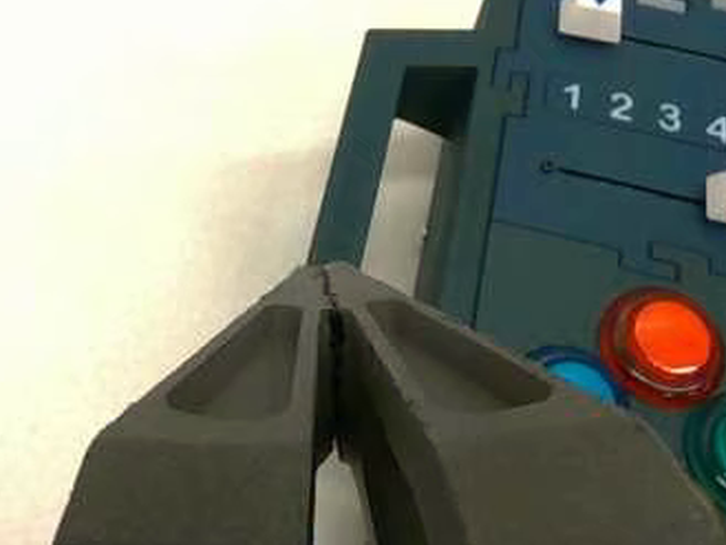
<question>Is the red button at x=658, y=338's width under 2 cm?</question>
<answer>No.</answer>
